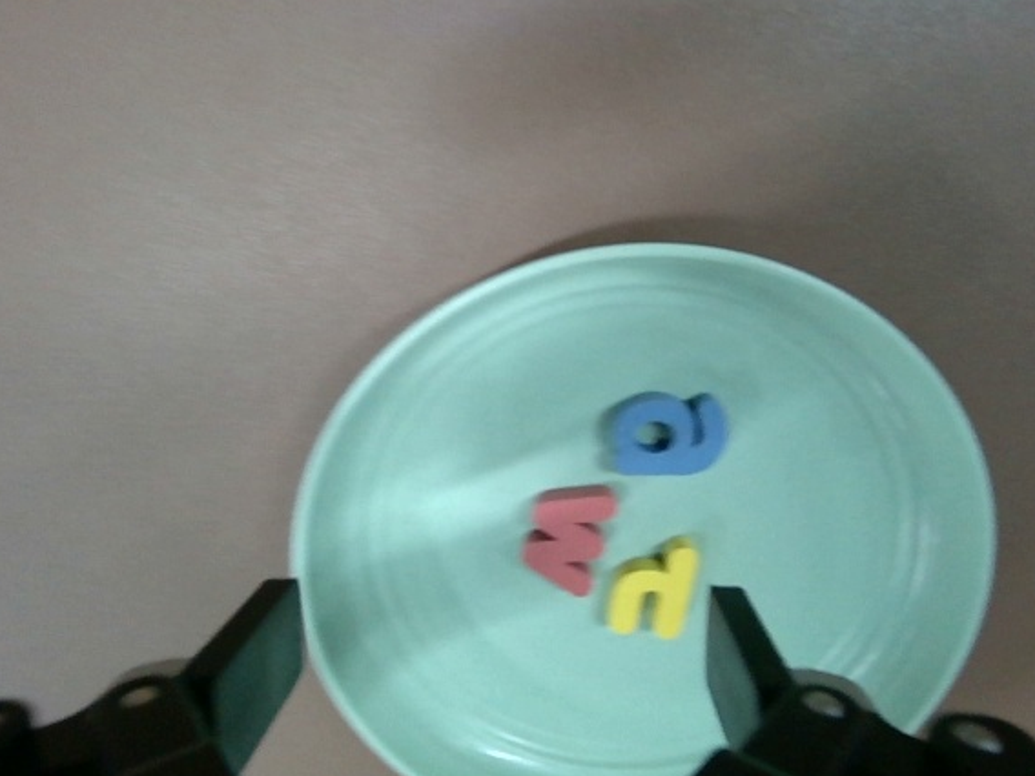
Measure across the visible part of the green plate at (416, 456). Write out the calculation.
Actual size ~ 19.5 cm
Edge pixels: (294, 514), (994, 514)
Size in the image = 994 - 294 = 700 px
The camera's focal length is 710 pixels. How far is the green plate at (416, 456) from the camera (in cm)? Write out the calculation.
Distance = focal length * actual size / size in the image = 710 * 19.5 / 700 = 19.8 cm
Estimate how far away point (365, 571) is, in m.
0.217
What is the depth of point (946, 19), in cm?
18.6
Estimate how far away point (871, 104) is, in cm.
19.2
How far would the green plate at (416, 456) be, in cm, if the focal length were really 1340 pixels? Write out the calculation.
Distance = focal length * actual size / size in the image = 1340 * 19.5 / 700 = 37.3 cm
